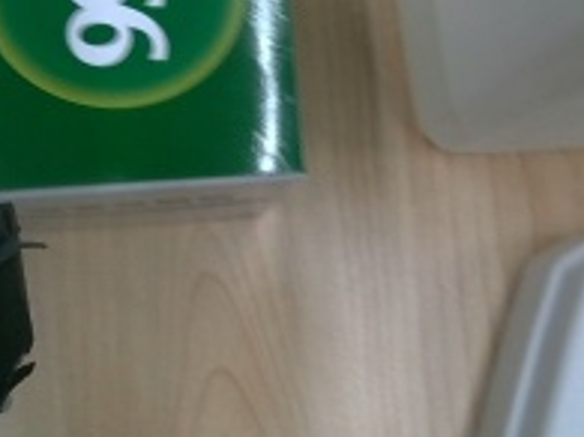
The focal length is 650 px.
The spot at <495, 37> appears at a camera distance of one hundred fifty-six millimetres.
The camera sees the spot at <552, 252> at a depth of two hundred sixteen millimetres.
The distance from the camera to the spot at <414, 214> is two hundred nineteen millimetres.
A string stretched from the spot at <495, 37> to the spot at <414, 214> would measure seventy-six millimetres.
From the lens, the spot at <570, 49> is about one hundred thirty-two millimetres away.
